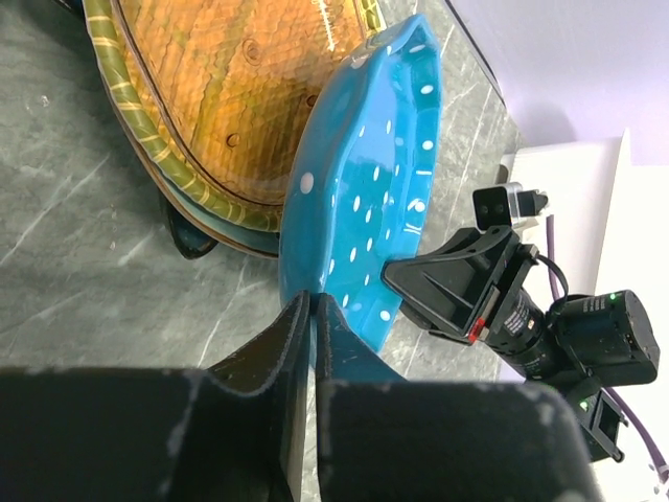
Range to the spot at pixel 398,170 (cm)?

28.2

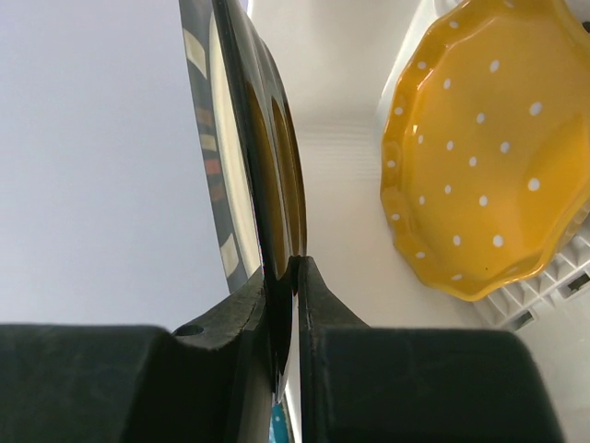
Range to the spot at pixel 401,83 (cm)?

28.6

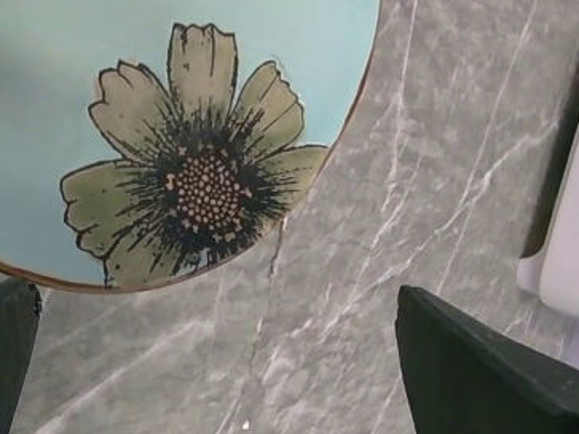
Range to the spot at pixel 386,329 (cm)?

42.8

